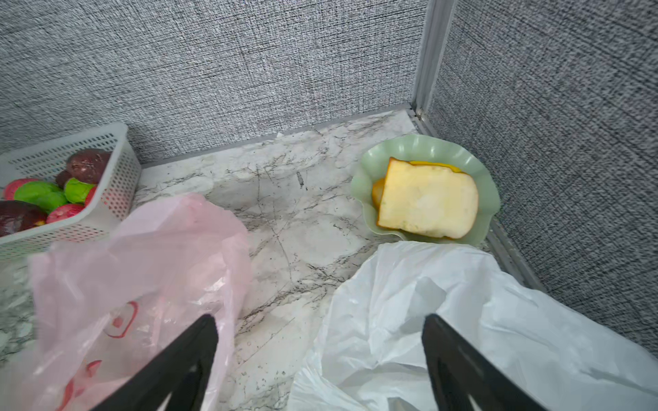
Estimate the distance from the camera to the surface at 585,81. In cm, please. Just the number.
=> 28.0
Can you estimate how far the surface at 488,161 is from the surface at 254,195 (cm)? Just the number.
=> 48.8
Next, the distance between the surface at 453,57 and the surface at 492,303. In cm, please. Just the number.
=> 48.6
